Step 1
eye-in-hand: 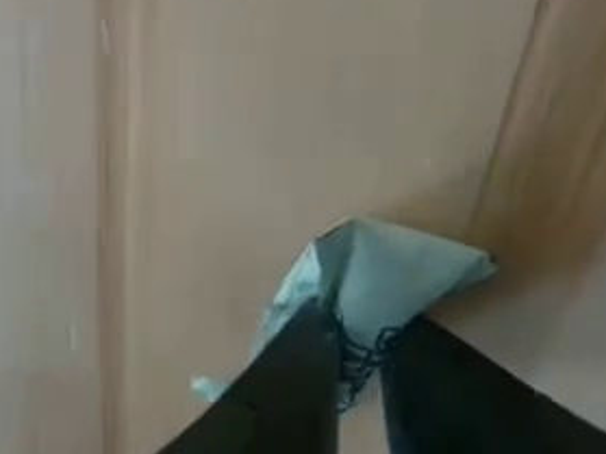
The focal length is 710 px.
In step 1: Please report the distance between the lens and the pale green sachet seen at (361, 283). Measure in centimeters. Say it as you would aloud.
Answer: Ten centimetres.
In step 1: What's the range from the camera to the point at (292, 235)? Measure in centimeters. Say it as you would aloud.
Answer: Ten centimetres.
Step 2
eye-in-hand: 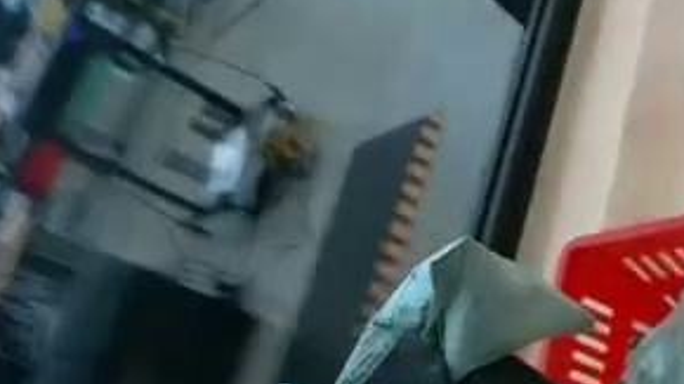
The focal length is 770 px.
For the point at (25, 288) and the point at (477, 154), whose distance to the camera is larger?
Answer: The point at (25, 288).
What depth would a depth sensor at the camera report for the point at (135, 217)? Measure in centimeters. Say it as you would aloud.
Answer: Three hundred seventy-nine centimetres.
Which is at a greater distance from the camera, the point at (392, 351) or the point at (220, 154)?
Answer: The point at (220, 154).
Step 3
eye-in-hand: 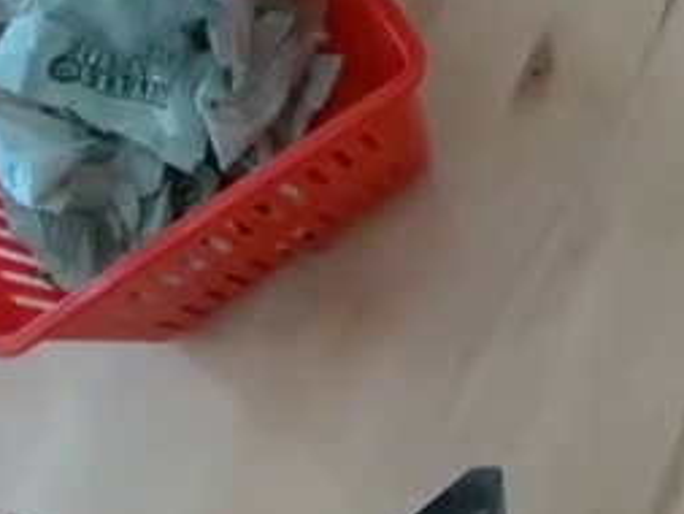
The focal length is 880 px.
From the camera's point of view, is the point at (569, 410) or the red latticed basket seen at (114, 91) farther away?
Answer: The red latticed basket seen at (114, 91).
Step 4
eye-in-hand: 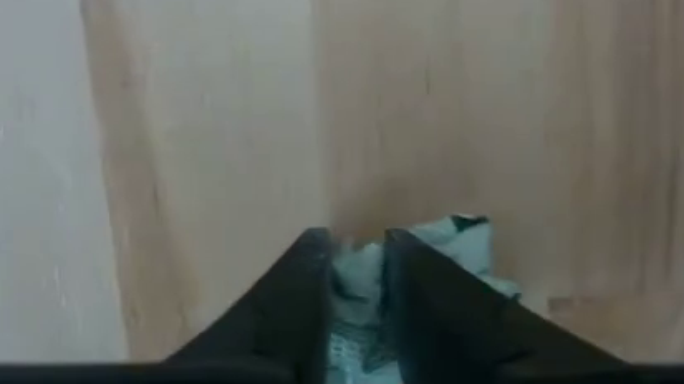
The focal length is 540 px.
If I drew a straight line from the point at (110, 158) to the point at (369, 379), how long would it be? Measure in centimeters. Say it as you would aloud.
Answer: Seven centimetres.
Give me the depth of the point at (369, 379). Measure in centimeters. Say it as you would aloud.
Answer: Eleven centimetres.
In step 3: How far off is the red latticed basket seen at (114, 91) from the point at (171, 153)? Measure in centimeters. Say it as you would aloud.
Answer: Two centimetres.
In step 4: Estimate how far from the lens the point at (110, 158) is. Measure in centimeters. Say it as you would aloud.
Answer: Eleven centimetres.
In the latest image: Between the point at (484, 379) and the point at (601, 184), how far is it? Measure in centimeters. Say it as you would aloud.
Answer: Six centimetres.
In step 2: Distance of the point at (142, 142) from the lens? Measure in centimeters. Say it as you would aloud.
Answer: Four hundred one centimetres.
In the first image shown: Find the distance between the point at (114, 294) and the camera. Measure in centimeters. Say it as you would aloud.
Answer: Twelve centimetres.
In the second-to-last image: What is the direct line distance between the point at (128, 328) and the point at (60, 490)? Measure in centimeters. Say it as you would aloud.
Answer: Six centimetres.
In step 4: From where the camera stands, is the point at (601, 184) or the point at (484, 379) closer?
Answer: The point at (484, 379).
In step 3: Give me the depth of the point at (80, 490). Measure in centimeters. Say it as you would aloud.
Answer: Twenty-five centimetres.
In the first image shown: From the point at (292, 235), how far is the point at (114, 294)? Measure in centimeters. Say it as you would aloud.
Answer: Four centimetres.
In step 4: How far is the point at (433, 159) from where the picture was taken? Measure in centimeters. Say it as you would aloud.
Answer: Eleven centimetres.
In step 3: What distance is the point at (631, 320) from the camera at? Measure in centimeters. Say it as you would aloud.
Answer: Twenty-one centimetres.
